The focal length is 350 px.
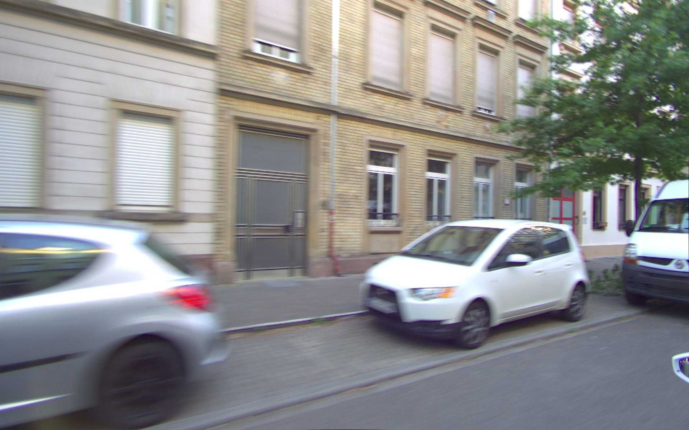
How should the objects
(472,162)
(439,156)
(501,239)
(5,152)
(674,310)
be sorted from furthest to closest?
(472,162) > (439,156) > (674,310) > (5,152) > (501,239)

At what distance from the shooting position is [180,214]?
696cm

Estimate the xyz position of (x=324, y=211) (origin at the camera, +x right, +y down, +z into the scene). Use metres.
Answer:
(-0.55, -0.13, 8.59)

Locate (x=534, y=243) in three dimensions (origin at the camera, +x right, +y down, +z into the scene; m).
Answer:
(2.84, 0.38, 5.36)

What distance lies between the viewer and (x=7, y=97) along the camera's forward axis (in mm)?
5875

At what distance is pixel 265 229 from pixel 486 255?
16.8ft

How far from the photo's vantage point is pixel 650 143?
7744 millimetres

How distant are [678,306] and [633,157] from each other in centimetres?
404

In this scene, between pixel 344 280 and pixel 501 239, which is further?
pixel 344 280

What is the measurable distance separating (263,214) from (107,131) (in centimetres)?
331

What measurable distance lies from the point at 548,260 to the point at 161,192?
6.99m

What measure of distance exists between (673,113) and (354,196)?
843 cm

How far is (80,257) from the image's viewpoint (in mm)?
2468

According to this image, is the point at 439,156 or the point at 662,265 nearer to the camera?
the point at 662,265

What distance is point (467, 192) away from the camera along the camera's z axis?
11293 millimetres

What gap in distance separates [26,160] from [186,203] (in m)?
2.56

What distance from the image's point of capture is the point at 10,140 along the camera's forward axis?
19.3ft

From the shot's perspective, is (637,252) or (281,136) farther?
(281,136)

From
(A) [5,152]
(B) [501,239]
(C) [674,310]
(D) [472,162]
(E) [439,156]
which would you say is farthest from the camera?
(D) [472,162]

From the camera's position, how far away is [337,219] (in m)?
8.91

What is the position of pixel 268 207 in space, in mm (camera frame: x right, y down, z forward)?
(-1825, -222, 8179)

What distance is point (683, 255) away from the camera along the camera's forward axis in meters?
5.79

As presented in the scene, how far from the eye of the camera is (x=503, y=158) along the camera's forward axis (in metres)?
12.2
